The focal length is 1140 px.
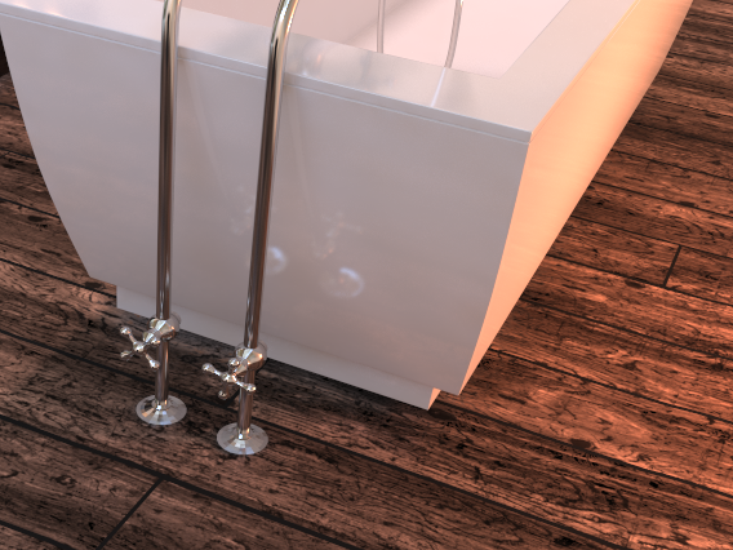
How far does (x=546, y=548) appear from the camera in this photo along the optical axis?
1.78 meters

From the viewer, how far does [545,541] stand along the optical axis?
179cm

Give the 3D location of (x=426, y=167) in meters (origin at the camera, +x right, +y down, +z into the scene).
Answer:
(0.08, -0.14, 1.54)

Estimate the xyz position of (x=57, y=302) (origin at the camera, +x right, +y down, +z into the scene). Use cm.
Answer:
(-60, 5, 218)

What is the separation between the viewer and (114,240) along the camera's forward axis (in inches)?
76.9

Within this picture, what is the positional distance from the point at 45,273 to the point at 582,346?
3.52 ft

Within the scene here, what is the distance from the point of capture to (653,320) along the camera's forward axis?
237cm

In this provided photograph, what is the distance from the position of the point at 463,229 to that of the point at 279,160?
28 cm

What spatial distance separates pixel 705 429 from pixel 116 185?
112 centimetres

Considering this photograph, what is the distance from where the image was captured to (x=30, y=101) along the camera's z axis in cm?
175

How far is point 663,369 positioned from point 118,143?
1.13 meters

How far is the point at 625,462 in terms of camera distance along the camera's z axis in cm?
198

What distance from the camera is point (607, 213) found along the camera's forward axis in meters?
2.75

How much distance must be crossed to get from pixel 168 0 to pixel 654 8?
3.68ft

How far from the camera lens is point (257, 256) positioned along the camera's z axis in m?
1.66

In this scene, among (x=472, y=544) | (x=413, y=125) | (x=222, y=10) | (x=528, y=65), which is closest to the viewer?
(x=413, y=125)

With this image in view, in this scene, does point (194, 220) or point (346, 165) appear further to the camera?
point (194, 220)

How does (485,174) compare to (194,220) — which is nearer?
(485,174)

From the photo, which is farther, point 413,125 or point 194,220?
point 194,220

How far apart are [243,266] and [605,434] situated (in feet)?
2.33

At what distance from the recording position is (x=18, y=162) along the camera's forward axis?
2655mm

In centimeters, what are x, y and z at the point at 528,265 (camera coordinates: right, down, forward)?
(28, -2, 203)

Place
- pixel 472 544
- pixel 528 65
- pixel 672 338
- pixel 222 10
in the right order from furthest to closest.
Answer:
pixel 672 338
pixel 222 10
pixel 472 544
pixel 528 65
